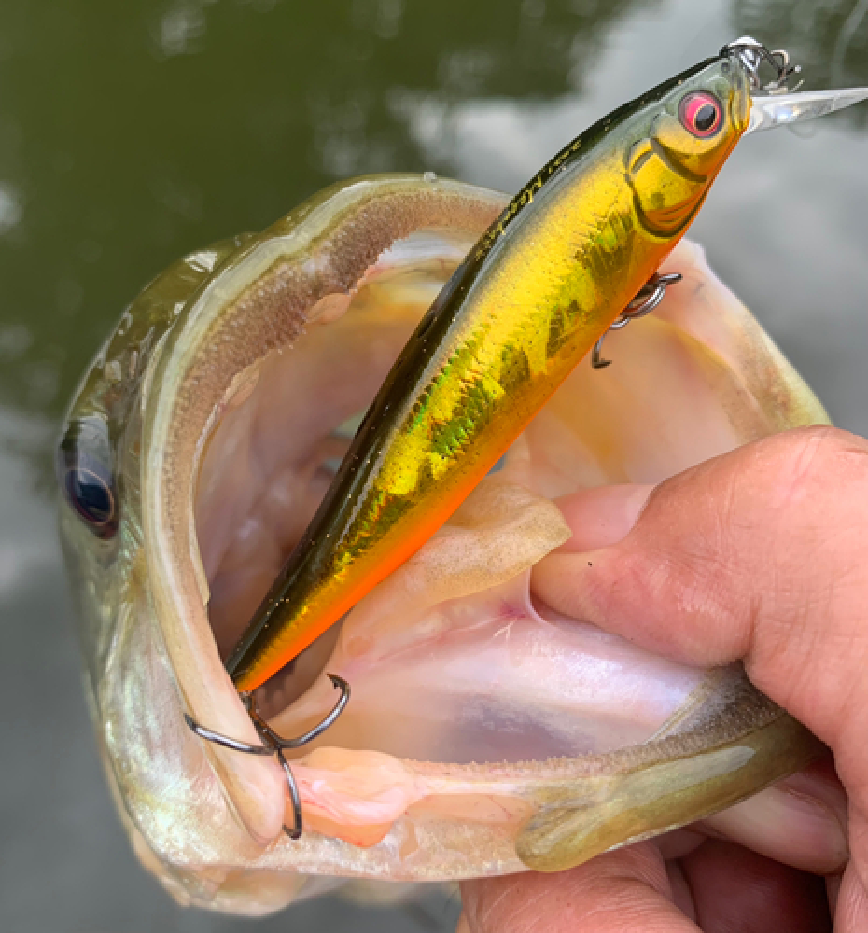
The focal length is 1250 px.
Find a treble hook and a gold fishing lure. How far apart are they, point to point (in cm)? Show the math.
Treble hook: pixel (277, 743), depth ≈ 13.7 cm
Gold fishing lure: pixel (501, 346), depth ≈ 13.8 cm
Gap in the image plane ≈ 5.0 cm
Depth gap = 13.8 - 13.7 = 0.1 cm
Straight-line distance = sqrt(gap in the image plane^2 + depth gap^2) = sqrt(5.0^2 + 0.1^2) = 5.0 cm
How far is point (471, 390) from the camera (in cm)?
14.0
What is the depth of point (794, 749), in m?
0.15
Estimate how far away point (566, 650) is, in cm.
15.9
